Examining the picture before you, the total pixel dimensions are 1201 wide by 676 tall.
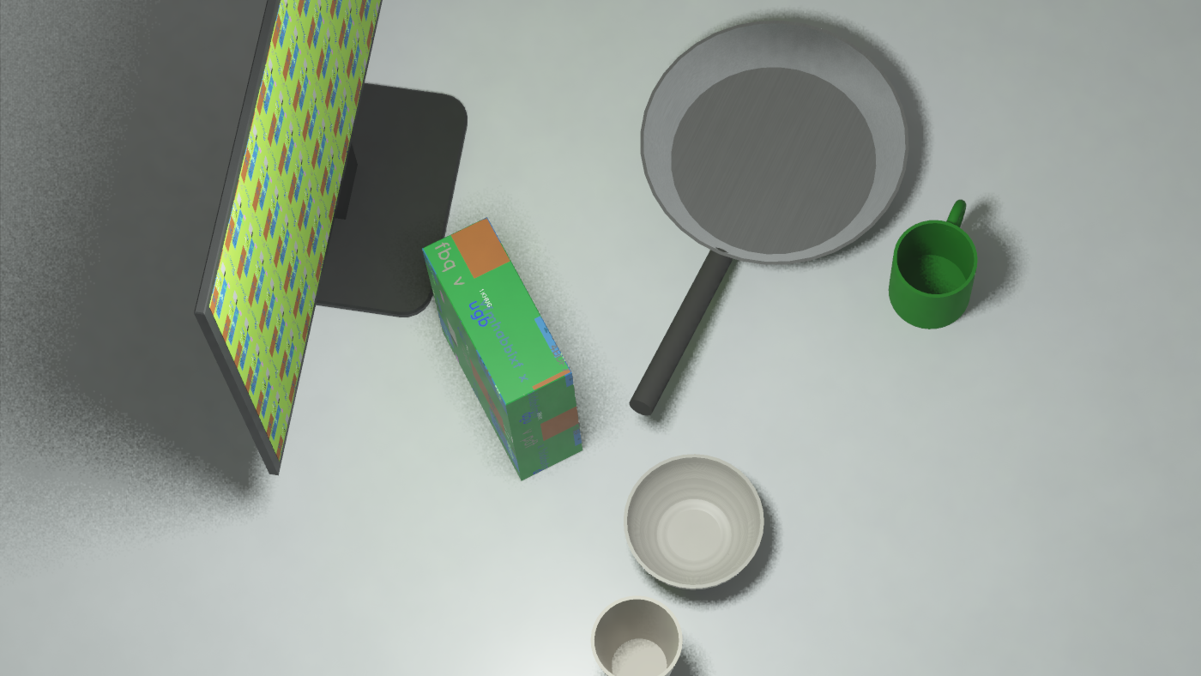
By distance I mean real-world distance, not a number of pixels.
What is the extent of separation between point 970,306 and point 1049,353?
8.1 cm

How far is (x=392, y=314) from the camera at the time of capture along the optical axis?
2581 mm

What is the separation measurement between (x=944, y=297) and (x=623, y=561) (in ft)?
1.18

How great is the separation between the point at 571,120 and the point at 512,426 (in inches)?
14.82

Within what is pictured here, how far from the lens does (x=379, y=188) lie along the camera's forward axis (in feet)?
8.60

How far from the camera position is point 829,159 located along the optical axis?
2.62 metres

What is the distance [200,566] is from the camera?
2.51 meters

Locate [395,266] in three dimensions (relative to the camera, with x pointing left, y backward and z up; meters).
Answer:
(0.183, -2.594, 0.064)

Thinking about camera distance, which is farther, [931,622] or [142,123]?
[142,123]

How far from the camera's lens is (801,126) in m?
2.63

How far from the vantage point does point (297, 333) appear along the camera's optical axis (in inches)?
95.21

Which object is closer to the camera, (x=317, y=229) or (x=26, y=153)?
(x=317, y=229)

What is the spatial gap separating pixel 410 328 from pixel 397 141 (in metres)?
0.18

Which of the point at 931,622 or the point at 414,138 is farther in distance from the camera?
the point at 414,138

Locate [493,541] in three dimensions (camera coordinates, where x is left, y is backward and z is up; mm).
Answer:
(93, -2510, -177)

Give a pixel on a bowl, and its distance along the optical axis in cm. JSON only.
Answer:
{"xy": [693, 522], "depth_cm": 250.5}

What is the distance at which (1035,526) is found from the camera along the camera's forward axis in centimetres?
249.6

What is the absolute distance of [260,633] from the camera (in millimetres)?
2488

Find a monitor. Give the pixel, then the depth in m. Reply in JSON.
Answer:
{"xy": [320, 203], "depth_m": 2.436}
